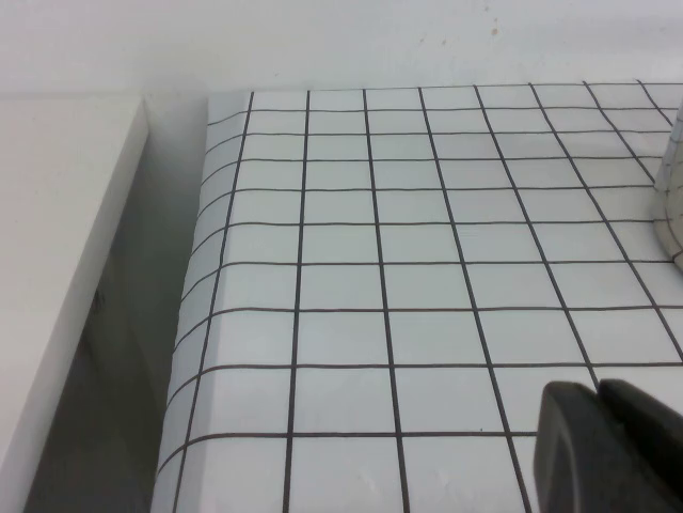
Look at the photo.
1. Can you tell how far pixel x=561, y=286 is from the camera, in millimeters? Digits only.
374
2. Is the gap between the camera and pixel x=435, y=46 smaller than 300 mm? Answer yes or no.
No.
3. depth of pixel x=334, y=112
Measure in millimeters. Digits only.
549
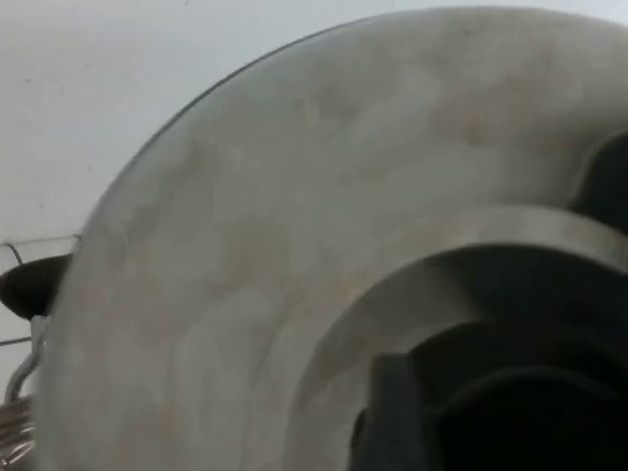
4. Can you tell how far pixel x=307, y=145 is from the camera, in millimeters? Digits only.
171
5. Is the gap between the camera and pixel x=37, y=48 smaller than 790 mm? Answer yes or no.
Yes.
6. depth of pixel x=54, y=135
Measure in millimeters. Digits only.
460
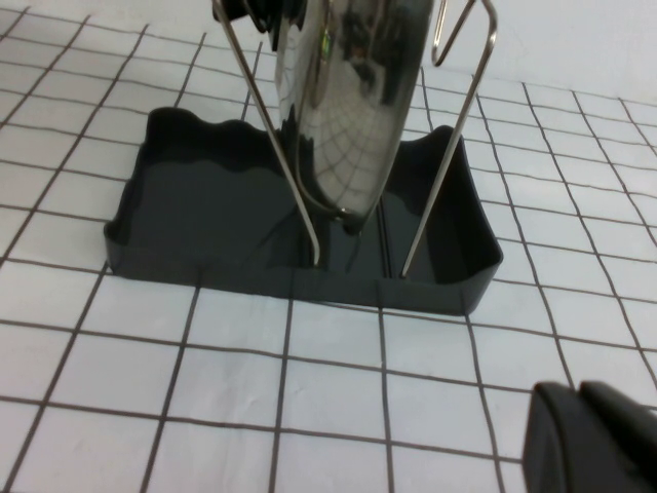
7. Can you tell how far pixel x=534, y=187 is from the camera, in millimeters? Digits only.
478
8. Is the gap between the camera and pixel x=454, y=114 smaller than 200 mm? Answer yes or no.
No.
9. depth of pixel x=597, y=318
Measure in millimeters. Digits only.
382
